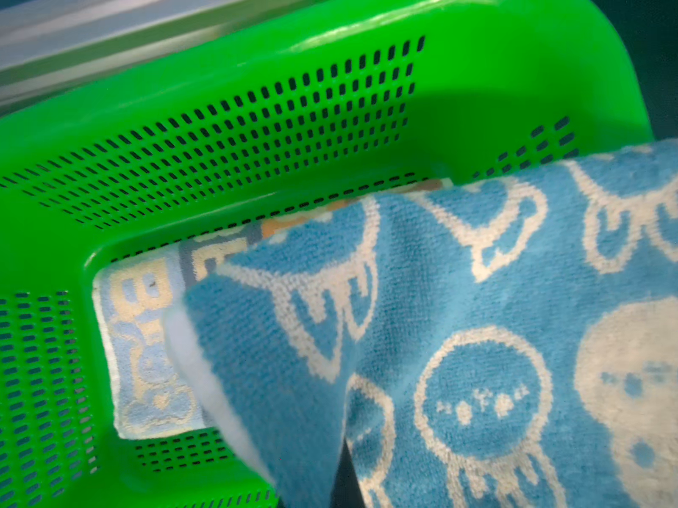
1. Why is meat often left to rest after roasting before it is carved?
Resting helps the meat hold on to its juices when it is cut.
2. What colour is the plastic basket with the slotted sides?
The basket is bright green.
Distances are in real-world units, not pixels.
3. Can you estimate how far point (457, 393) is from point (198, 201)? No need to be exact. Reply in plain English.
Somewhere around 20 centimeters.
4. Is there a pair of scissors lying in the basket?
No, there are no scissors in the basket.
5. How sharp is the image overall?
Slightly soft and grainy
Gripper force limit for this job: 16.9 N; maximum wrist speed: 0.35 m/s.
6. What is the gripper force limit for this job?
16.9 N
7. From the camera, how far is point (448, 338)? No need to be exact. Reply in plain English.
The depth is 11 centimeters.
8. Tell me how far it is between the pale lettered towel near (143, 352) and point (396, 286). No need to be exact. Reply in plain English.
Approximately 21 centimeters.
